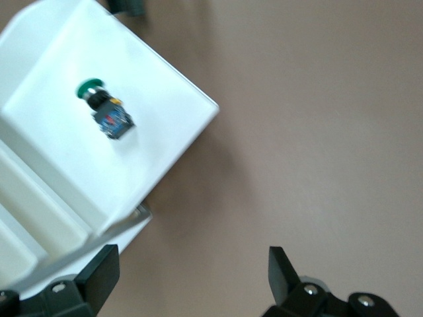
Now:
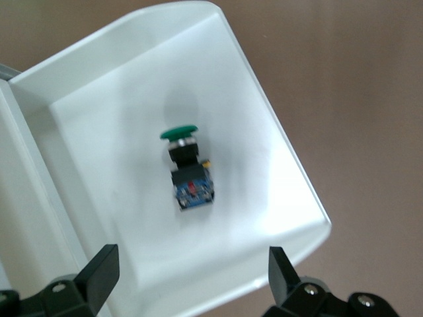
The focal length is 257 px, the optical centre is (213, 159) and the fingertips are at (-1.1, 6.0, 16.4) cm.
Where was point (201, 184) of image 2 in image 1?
[114, 113]
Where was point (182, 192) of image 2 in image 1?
[104, 125]
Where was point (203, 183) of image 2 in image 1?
[115, 112]
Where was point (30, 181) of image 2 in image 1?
out of view
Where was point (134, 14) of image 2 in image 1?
[15, 20]
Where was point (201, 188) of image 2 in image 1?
[115, 116]
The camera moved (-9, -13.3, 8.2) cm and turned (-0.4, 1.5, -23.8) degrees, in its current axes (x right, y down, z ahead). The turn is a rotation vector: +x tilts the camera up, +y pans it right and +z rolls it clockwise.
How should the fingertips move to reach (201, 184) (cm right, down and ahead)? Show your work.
Match in image 1: (114, 113)
Lens distortion: small
Without the rotation = (114, 113) rotated by (0.4, -1.5, 23.8) degrees = (134, 73)
Shift in y = 73 - 184 = -111 px
Pixels from centre = 73 - 159 = -86 px
Depth = (focal length * move down - pixels from centre * move ahead) / shift = (257 * (-13.3) - (-86) * 8.2) / (-111) = (-3418.1 - (-705.2)) / (-111) = -2712.9 / (-111) = 24.4 cm
Right of the camera = (x - centre x) * depth / focal length = (201 - 213) * 24.4 / 257 = -1.1 cm
Down from the camera = (y - centre y) * depth / focal length = (184 - 159) * 24.4 / 257 = 2.4 cm
From the fingertips = (right, down, depth) - fingertips = (-1.1, 2.4, 24.4) - (-1.1, 6.0, 16.4) = (0.0, -3.6, 8.0) cm
Would the fingertips close on that exact spot? no
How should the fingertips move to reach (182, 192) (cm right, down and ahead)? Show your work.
Match in image 1: (104, 125)
Lens distortion: small
Without the rotation = (104, 125) rotated by (0.4, -1.5, 23.8) degrees = (120, 80)
Shift in y = 80 - 192 = -112 px
Pixels from centre = 80 - 159 = -79 px
Depth = (focal length * move down - pixels from centre * move ahead) / shift = (257 * (-13.3) - (-79) * 8.2) / (-112) = (-3418.1 - (-647.8)) / (-112) = -2770.3 / (-112) = 24.7 cm
Right of the camera = (x - centre x) * depth / focal length = (182 - 213) * 24.7 / 257 = -3.0 cm
Down from the camera = (y - centre y) * depth / focal length = (192 - 159) * 24.7 / 257 = 3.2 cm
From the fingertips = (right, down, depth) - fingertips = (-3.0, 3.2, 24.7) - (-1.1, 6.0, 16.4) = (-1.9, -2.8, 8.3) cm
Would the fingertips close on that exact spot? no
